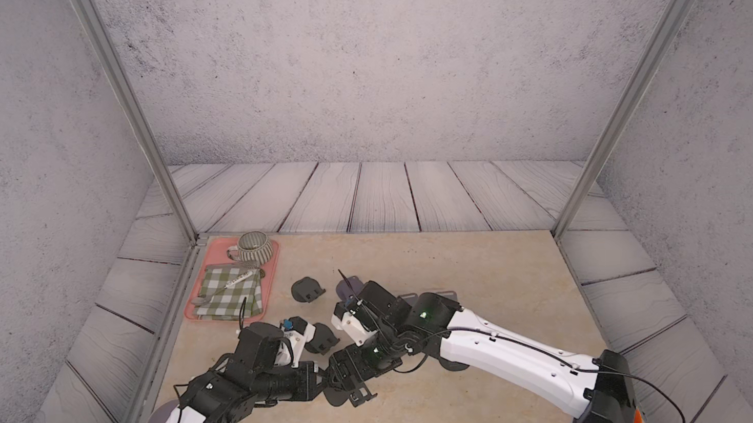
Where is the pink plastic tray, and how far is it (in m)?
(216, 252), 1.204 m
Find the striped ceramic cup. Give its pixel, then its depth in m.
(257, 248), 1.103 m
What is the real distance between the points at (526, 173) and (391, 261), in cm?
45.9
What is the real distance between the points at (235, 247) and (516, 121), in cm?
83.2
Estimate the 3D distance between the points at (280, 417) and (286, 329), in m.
0.28
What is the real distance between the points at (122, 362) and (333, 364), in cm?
57.4
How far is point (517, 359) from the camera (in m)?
0.48
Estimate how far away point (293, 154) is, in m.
1.07
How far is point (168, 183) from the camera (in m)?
1.09
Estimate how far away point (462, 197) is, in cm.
117.8
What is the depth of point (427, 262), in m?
1.16
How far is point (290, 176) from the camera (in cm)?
111.6
